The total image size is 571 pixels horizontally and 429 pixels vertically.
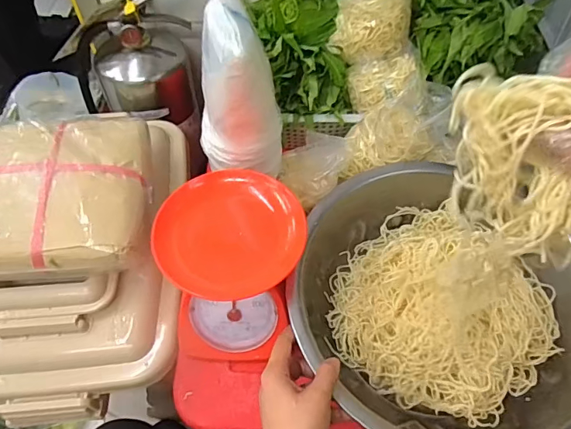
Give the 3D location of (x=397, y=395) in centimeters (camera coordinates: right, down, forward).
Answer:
(13.3, 21.6, 52.3)

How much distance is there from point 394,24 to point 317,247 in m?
0.330

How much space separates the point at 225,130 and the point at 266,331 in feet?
0.810

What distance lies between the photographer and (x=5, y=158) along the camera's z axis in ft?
1.934

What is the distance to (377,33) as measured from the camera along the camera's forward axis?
0.631 m

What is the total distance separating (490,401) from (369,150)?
34.4 centimetres

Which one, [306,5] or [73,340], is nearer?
[73,340]

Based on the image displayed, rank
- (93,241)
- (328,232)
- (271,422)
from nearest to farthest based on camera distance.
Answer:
(271,422) < (93,241) < (328,232)

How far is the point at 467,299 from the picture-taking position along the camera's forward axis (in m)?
0.507

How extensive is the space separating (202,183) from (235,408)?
28.5 centimetres

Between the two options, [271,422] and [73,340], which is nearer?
[271,422]

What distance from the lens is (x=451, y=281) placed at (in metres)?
0.515

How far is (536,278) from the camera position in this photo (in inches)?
22.95

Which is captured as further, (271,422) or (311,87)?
(311,87)

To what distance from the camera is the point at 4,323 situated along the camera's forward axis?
1.817 ft

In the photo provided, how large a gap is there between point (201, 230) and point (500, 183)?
0.299 metres

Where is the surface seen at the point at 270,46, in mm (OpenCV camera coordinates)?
(-23, -253, 683)

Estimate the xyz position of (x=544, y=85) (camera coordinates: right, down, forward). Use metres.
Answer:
(0.144, -0.071, 0.246)

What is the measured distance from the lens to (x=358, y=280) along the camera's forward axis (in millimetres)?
593

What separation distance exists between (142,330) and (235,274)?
7.80 inches

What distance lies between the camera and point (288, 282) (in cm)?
49.5

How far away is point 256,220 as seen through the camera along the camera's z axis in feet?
1.577

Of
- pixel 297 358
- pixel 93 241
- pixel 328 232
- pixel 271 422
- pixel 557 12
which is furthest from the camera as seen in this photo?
pixel 557 12
